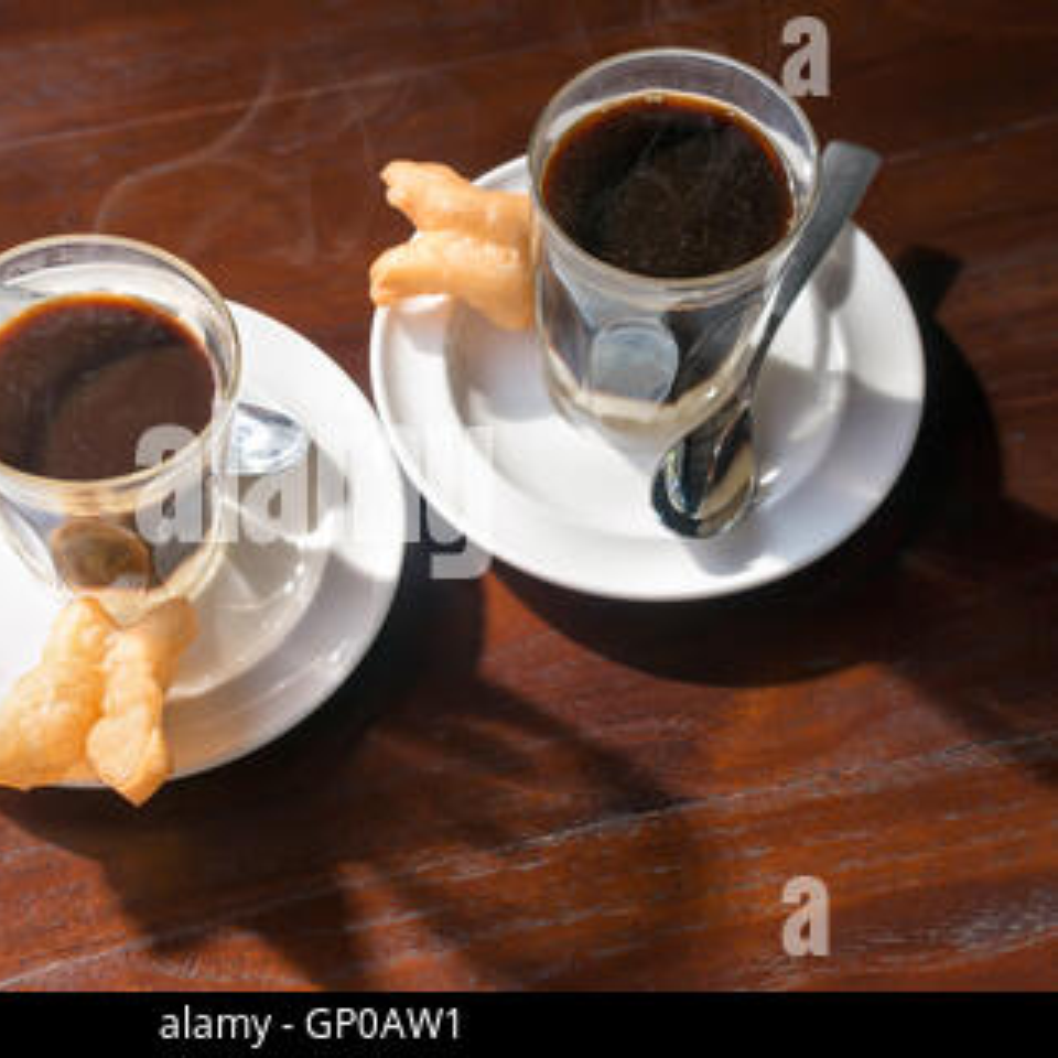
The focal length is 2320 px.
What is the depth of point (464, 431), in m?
0.568
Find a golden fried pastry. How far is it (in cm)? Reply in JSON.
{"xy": [90, 705], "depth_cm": 52.1}
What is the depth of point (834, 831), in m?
0.543
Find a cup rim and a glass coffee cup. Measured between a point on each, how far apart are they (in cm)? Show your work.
Cup rim: pixel (94, 481), depth ≈ 51.9 cm
Glass coffee cup: pixel (659, 302), depth ≈ 53.1 cm
Offset in the image plane ≈ 13.5 cm
Depth offset = 53.1 - 51.9 = 1.2 cm
Straight-line distance = √(offset in the image plane² + depth offset²) = √(13.5² + 1.2²) = 13.6 cm
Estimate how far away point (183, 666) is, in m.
0.548
